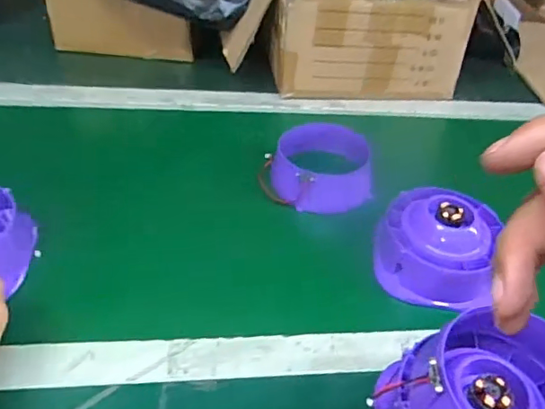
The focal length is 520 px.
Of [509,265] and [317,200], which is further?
[317,200]

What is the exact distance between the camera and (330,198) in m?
0.615

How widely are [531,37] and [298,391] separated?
0.946 m

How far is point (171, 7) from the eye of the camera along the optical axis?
2.383ft

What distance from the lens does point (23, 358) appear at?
46.0 cm

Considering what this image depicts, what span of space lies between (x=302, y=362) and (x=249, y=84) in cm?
56.2

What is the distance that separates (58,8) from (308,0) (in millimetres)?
402

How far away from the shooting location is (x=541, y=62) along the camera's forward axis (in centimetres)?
103.0

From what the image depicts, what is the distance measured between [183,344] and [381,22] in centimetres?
50.6

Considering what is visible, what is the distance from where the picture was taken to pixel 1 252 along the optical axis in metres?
0.505

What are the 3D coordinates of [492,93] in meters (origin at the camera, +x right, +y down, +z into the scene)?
(0.426, -0.215, 0.963)

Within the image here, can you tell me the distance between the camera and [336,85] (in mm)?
777

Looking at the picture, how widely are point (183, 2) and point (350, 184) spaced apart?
14.23 inches

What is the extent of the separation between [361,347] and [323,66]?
1.430 ft

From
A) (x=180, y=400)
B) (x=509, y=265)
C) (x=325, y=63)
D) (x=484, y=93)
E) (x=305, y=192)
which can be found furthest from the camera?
(x=484, y=93)

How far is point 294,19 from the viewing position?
0.715 meters

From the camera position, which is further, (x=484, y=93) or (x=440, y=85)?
(x=484, y=93)

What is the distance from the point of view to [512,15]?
94.8 centimetres

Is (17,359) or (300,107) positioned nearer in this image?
(17,359)

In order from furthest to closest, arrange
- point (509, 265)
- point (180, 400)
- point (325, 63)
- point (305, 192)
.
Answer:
point (325, 63) > point (305, 192) > point (180, 400) > point (509, 265)

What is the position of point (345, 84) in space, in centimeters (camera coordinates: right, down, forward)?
(11.2, -18.3, 77.6)

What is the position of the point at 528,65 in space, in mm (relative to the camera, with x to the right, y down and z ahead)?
(545, -295, 1047)

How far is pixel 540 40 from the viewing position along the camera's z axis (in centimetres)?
103.4
